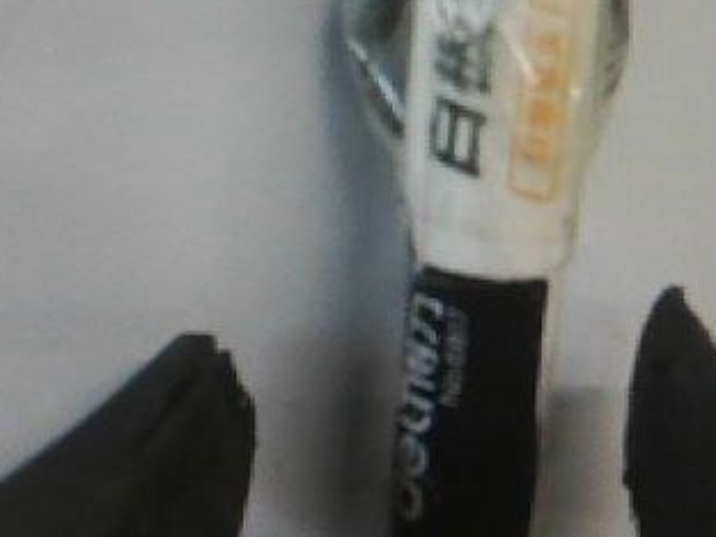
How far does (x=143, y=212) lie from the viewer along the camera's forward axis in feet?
0.415

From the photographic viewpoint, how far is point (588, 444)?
14.1 centimetres

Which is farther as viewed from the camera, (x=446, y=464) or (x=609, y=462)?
(x=609, y=462)

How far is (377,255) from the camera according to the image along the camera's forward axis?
0.130 meters

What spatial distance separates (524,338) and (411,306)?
1.1 cm

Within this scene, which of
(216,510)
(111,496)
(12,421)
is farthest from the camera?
(12,421)

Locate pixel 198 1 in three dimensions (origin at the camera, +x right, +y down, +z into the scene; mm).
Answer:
(-17, -28, 119)

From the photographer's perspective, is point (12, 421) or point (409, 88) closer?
point (409, 88)

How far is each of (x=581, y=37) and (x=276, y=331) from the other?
53 millimetres

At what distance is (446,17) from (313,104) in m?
0.028

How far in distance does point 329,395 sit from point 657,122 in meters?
0.050

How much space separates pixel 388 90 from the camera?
4.31 inches

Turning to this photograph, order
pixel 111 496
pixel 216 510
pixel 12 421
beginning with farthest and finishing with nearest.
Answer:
pixel 12 421 → pixel 216 510 → pixel 111 496

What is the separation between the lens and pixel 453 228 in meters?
0.102

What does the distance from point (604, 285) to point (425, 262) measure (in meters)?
0.037

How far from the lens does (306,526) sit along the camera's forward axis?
141mm

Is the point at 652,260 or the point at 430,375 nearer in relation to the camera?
the point at 430,375

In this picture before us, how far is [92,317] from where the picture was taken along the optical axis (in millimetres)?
130

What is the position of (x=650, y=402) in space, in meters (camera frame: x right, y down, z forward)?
(0.030, 0.014, 0.114)

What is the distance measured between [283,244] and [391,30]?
0.031m

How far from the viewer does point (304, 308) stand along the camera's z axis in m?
0.132

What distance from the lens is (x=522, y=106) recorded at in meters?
0.098

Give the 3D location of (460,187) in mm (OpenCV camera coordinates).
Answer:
(9, -7, 101)
